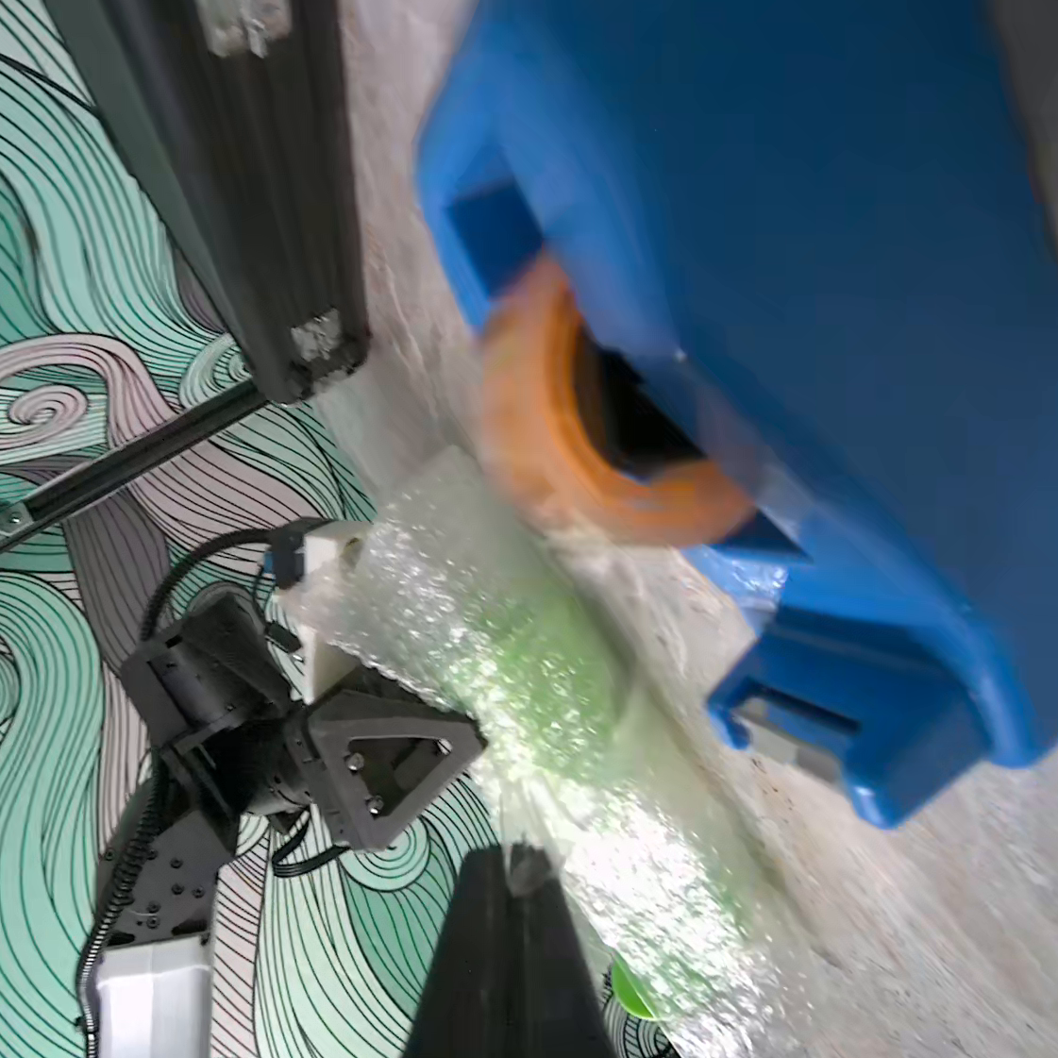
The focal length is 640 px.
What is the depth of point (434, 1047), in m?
0.06
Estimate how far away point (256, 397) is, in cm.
79.9
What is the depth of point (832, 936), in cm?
22.6
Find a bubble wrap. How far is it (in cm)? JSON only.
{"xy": [448, 601], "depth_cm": 25.7}
